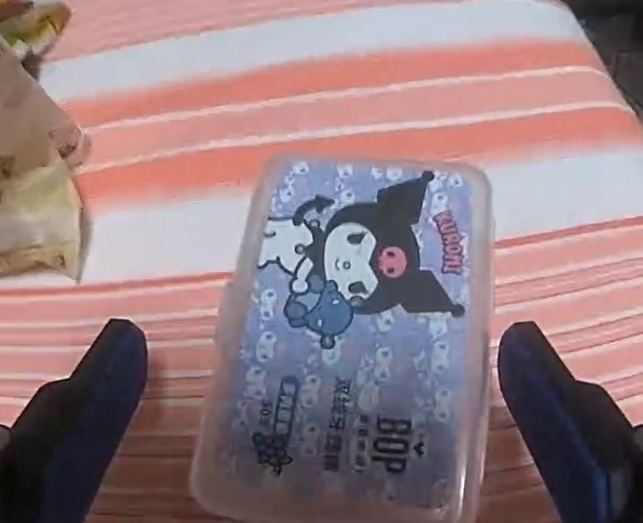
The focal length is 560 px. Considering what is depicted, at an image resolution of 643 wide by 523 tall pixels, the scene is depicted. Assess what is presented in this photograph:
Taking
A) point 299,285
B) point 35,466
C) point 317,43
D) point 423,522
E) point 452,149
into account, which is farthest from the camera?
point 317,43

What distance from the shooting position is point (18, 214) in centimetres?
15.4

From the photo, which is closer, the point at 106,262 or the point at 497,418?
the point at 497,418

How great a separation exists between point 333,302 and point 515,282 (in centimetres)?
5.4

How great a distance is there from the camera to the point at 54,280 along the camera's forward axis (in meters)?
0.17

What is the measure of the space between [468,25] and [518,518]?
17.8 cm

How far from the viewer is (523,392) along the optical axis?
0.333 feet

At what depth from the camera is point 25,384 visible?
15.3cm

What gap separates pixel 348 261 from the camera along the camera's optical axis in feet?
0.50

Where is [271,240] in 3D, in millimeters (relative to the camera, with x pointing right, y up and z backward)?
(-14, 6, -158)

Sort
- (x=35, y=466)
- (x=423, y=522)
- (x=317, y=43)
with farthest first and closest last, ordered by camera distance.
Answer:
(x=317, y=43), (x=423, y=522), (x=35, y=466)

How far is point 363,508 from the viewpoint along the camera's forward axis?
12.9 cm

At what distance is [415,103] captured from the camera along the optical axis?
0.19 meters

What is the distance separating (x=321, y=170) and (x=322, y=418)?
0.07 meters

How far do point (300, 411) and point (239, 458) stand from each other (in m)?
0.02

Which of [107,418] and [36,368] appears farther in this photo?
[36,368]

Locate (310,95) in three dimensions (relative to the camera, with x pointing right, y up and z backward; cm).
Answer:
(-0.4, 5.9, -19.2)

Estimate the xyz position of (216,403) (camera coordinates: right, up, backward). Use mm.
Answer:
(-28, -38, -143)

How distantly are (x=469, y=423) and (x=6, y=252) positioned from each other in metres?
0.14

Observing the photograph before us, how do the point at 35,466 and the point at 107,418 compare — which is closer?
the point at 35,466

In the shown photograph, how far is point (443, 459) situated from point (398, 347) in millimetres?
32

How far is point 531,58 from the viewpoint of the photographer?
19.1cm

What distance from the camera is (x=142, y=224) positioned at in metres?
0.17
